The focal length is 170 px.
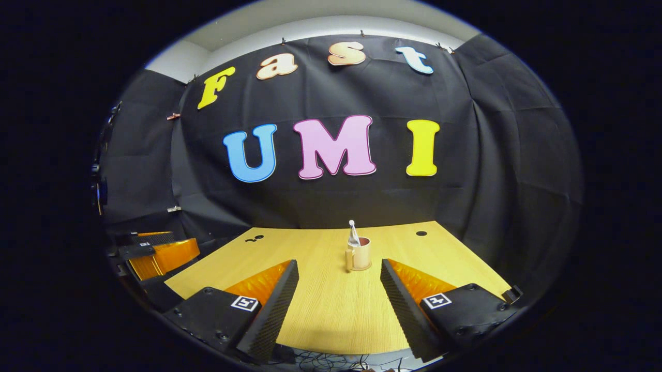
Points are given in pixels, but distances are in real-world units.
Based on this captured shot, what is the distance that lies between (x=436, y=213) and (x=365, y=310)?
2.325 ft

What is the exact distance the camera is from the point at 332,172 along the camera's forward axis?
763mm

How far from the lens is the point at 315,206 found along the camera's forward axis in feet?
2.765

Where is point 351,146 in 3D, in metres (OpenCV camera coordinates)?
(0.090, -0.225, 0.724)

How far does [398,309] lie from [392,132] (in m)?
0.771

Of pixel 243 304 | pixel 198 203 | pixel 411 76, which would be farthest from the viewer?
pixel 198 203

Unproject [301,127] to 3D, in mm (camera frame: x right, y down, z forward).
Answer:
(-138, -334, 711)

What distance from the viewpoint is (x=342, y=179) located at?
773mm

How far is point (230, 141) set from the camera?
0.723 meters

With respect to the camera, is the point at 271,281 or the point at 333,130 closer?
the point at 271,281

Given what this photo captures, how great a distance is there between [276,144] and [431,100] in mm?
839

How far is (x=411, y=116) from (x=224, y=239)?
4.414ft

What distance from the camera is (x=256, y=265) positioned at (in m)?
0.543

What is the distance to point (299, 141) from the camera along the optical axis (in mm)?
733

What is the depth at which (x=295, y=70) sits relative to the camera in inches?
25.22

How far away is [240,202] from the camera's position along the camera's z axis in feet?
2.827

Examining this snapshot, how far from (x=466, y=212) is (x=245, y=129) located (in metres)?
1.308

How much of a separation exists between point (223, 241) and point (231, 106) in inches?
36.65

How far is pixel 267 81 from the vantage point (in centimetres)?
66.0

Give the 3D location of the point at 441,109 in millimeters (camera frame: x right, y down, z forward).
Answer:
(574, -480, 628)

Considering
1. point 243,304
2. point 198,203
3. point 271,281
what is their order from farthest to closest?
1. point 198,203
2. point 271,281
3. point 243,304

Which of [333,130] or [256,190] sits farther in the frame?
[256,190]
